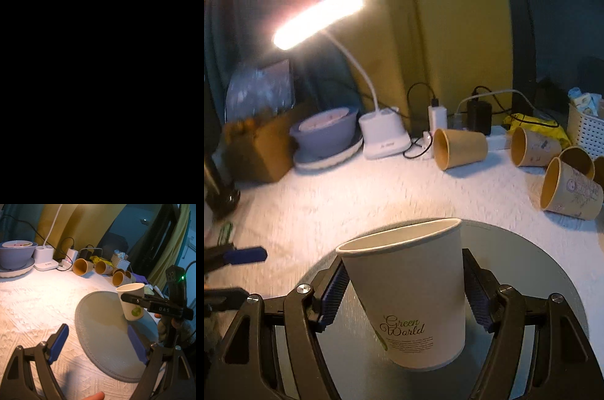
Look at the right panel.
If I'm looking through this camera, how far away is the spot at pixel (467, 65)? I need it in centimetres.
28.0
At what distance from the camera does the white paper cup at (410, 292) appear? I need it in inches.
2.8
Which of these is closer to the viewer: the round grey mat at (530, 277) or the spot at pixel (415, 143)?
round grey mat at (530, 277)
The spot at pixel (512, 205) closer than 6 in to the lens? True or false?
False.
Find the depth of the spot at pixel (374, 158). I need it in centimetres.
37.3
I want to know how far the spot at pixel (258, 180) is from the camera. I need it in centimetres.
36.9
